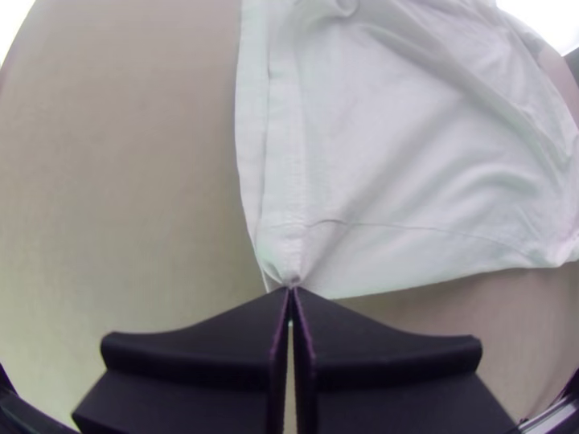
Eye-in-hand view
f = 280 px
How far away does pixel (364,37) sit from the point where this was shot?
Answer:
That's 215 mm.
Compute the depth of pixel (370,101) in camera coordinates.
Answer:
It's 203 mm away.
Let me know the depth of pixel (197,39).
Answer:
Around 189 mm.
Is pixel (519,270) in excess of 120 mm from the lens? Reply YES or NO.
Answer:
YES
camera to pixel (481,292) distance pls
Answer:
About 204 mm from the camera.
What depth would a depth sensor at the camera report for pixel (69,148)?
Answer:
I'd estimate 160 mm.
